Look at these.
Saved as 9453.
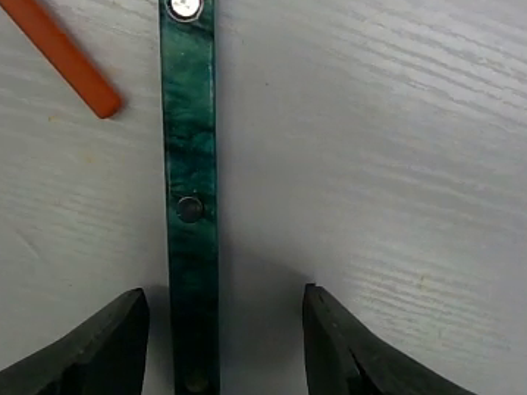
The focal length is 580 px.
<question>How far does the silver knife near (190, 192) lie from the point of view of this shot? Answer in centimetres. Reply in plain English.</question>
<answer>The silver knife near (190, 192) sits about 13.6 cm away.</answer>
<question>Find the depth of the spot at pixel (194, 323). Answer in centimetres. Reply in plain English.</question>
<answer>Approximately 14.4 cm.</answer>
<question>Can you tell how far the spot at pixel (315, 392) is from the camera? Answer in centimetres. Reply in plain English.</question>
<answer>About 12.6 cm.</answer>
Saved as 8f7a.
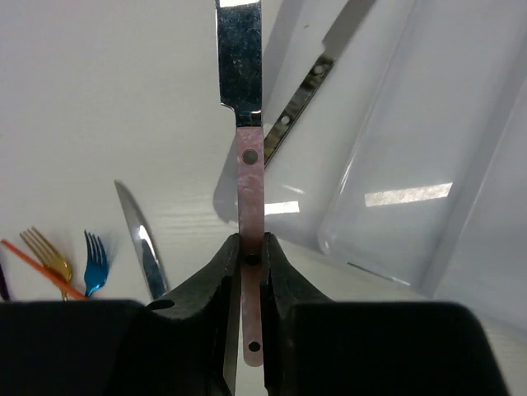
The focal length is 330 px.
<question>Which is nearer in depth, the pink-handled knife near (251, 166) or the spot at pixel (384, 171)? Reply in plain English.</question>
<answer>The pink-handled knife near (251, 166), I think.</answer>
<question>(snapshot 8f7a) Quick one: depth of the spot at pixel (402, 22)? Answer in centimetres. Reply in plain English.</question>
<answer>The camera is 24.0 cm from the spot at pixel (402, 22).</answer>
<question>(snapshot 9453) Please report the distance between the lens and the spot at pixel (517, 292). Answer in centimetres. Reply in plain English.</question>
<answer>Close to 15.0 cm.</answer>
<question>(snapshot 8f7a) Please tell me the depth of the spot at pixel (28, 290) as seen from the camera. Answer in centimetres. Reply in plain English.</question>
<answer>Around 31.7 cm.</answer>
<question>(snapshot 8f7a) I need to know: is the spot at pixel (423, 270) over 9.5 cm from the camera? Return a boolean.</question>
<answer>true</answer>
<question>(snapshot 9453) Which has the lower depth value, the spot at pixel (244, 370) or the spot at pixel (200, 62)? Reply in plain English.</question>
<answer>Going with the spot at pixel (200, 62).</answer>
